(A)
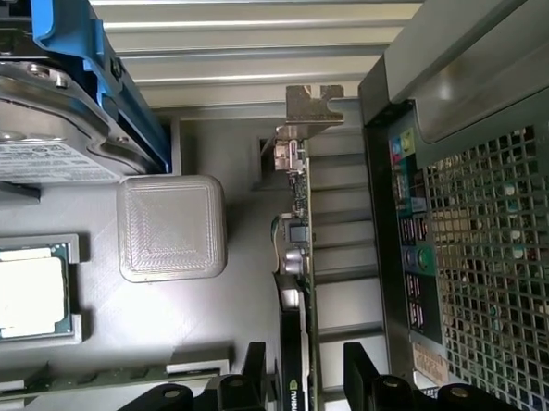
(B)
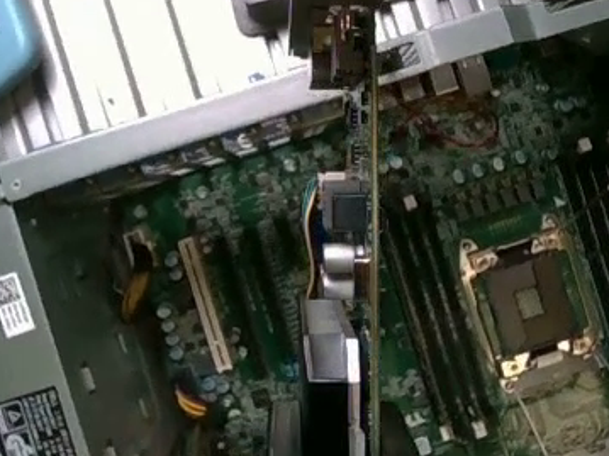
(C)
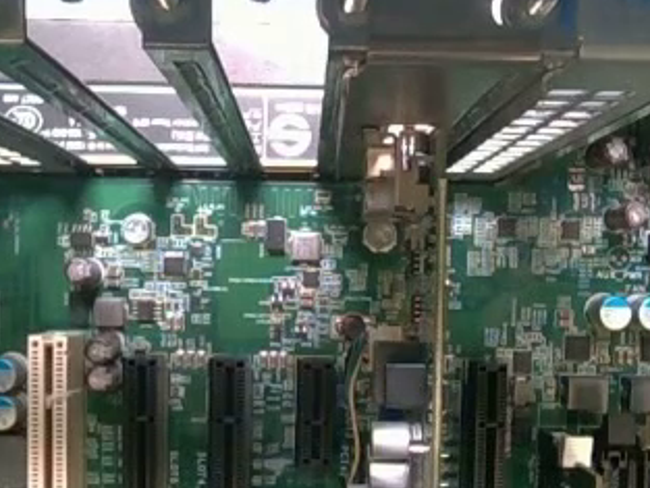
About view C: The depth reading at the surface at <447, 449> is 196 mm.
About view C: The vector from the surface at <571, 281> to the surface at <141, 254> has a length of 105 mm.
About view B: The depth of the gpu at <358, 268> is 138 mm.
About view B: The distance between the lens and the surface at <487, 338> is 435 mm.
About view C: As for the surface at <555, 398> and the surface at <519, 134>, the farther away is the surface at <555, 398>.
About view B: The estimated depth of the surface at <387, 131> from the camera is 426 mm.
